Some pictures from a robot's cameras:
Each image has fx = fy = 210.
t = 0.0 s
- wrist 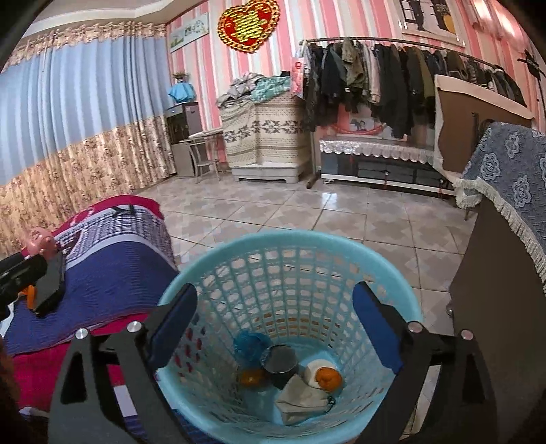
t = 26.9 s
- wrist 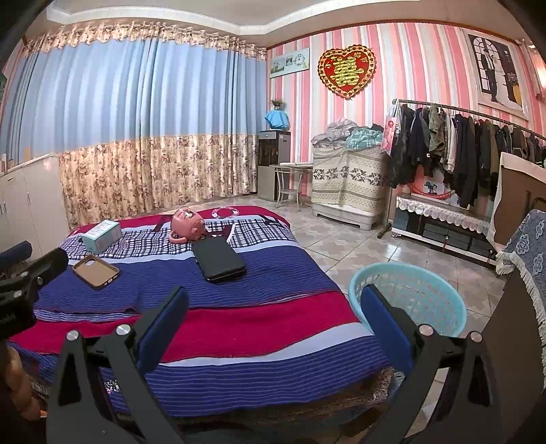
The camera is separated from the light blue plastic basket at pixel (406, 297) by 41.3 centimetres.
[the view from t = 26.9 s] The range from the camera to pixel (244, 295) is 32.6 centimetres.
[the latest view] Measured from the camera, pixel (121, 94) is 158.2 centimetres away.
